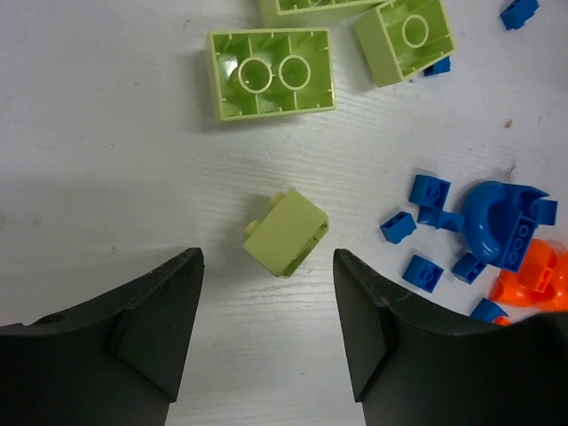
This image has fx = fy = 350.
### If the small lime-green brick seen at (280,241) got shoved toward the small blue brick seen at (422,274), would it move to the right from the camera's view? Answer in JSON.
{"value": "yes"}

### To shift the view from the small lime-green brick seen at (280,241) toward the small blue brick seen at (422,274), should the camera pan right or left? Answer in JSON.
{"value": "right"}

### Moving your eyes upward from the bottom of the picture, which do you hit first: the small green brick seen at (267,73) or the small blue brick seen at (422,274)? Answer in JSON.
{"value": "the small blue brick"}

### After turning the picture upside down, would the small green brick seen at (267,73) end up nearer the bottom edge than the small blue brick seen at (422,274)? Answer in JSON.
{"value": "yes"}

